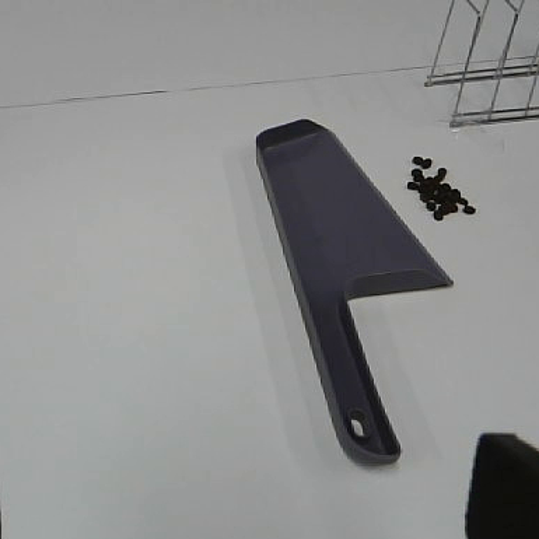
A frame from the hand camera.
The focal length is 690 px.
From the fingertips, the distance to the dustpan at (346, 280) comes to 38.4 centimetres.
